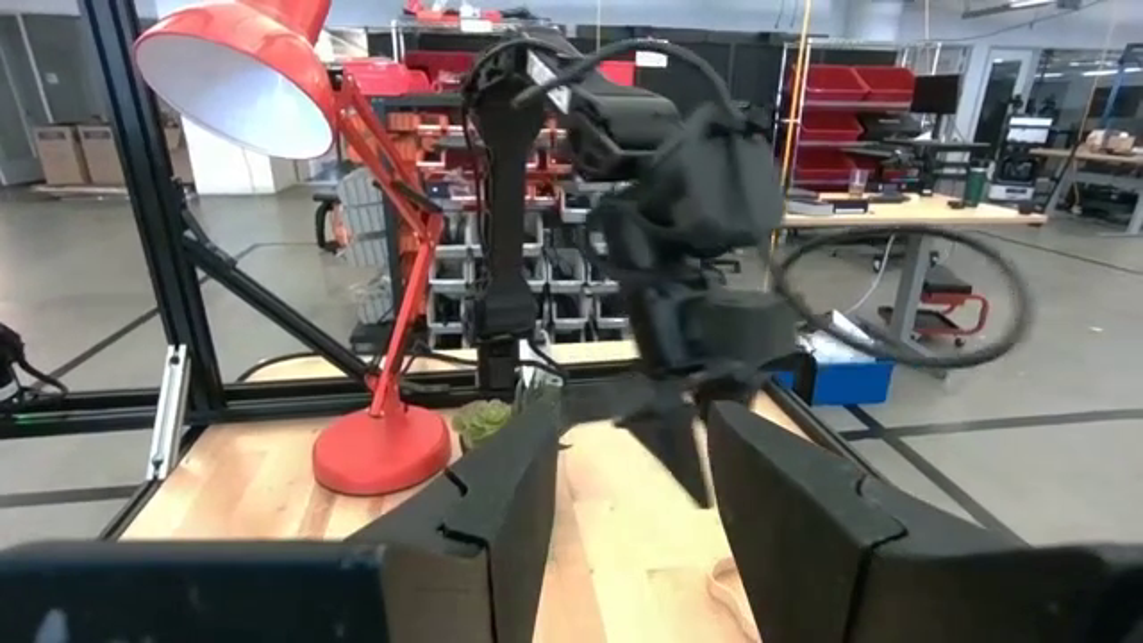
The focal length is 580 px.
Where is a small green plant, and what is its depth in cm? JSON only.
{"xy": [483, 417], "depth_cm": 57.8}
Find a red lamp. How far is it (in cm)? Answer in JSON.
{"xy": [227, 63], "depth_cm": 36.9}
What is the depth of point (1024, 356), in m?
2.96
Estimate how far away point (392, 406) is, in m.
0.64
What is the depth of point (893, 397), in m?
2.55
